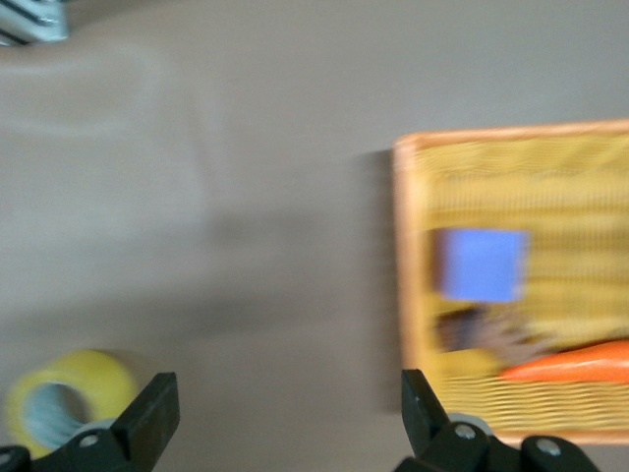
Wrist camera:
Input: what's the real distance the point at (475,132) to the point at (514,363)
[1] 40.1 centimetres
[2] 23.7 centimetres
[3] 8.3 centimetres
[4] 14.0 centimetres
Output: [2] 23.7 centimetres
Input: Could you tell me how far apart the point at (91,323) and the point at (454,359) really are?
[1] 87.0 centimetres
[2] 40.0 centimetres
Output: [2] 40.0 centimetres
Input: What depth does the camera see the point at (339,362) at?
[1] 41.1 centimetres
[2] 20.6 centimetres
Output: [1] 41.1 centimetres
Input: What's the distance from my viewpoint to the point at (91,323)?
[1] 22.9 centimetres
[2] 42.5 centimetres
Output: [2] 42.5 centimetres
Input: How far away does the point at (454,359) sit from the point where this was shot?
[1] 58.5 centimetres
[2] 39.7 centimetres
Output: [2] 39.7 centimetres
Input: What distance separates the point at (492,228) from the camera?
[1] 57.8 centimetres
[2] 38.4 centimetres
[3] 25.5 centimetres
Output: [2] 38.4 centimetres
